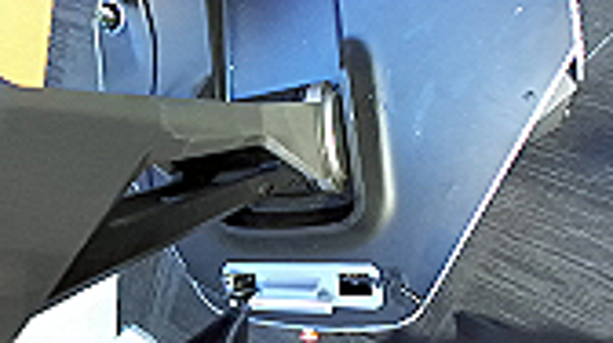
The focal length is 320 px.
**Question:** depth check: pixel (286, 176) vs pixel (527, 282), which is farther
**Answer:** pixel (527, 282)

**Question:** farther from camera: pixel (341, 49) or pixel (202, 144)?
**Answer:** pixel (341, 49)

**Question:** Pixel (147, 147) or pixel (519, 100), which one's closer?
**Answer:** pixel (147, 147)

